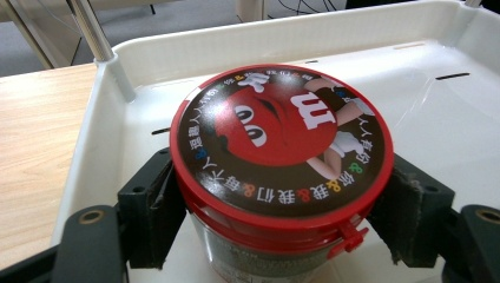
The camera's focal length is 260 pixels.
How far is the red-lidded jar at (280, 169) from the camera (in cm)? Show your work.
Actual span ≈ 6.0 cm
Opposite edges: (189, 207), (386, 127)
Span in the image = √((386 − 189)² + (207 − 127)²) = 213 px
Distance from the camera = focal length × actual span / span in the image = 260 × 6.0 / 213 = 7.3 cm
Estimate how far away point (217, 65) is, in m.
0.22
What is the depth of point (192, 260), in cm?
12.9
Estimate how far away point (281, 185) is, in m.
0.06
